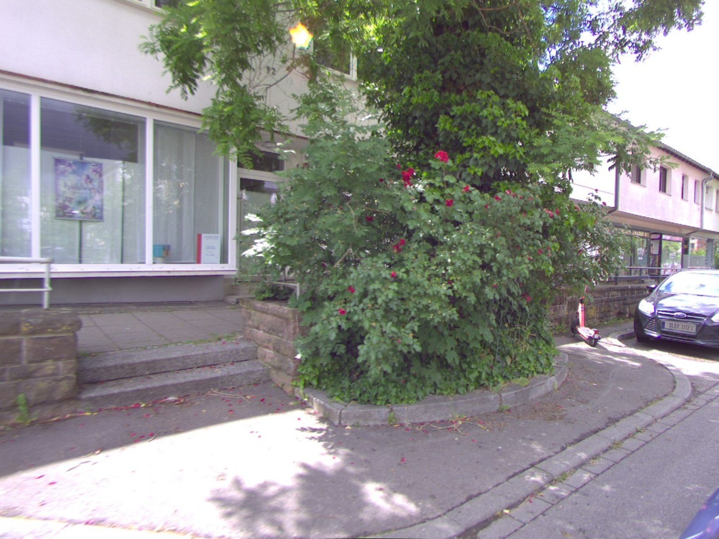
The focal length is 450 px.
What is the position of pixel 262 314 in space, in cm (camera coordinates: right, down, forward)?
(-105, 47, 492)

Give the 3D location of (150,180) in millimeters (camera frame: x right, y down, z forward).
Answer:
(-3352, -1372, 7280)

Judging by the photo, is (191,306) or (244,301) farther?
(191,306)

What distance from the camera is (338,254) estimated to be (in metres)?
4.15

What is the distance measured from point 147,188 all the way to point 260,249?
12.1ft

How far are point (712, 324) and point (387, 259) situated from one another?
22.3 ft

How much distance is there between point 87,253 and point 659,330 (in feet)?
31.1

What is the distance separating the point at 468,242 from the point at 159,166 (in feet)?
19.1

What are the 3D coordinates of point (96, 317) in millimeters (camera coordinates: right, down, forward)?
(-3422, 599, 5958)

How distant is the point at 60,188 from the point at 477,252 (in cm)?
611

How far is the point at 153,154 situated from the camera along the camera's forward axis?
735 cm

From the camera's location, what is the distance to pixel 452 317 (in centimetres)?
426

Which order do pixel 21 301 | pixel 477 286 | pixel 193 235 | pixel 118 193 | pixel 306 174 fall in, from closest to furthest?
pixel 306 174 → pixel 477 286 → pixel 21 301 → pixel 118 193 → pixel 193 235

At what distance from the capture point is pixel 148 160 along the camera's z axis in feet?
22.3

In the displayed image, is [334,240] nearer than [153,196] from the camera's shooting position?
Yes

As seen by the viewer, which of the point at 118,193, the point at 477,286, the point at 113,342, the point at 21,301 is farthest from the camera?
the point at 118,193

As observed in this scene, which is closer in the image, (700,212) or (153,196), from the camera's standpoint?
(153,196)

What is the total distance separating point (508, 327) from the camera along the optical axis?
5.51 metres

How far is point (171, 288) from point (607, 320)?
901cm

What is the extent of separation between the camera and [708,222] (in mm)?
24817

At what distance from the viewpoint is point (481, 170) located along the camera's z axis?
4.48 m

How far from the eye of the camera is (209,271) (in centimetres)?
742

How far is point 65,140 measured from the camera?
35.1ft
